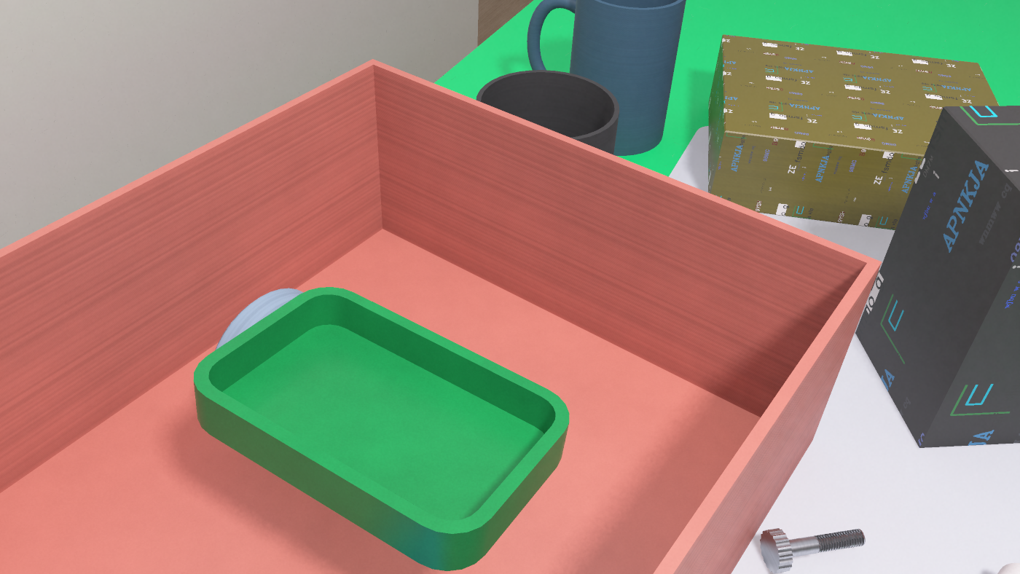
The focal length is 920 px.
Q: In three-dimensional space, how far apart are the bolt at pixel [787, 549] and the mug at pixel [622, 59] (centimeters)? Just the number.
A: 36.3
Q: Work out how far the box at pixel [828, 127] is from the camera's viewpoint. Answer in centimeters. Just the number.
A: 61.6
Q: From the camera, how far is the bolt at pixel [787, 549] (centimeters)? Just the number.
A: 41.1
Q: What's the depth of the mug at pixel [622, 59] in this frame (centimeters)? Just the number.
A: 64.3
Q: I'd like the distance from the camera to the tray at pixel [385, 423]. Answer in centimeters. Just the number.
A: 36.8
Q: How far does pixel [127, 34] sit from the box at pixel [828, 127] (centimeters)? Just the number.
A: 54.1
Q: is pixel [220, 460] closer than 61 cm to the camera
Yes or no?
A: yes
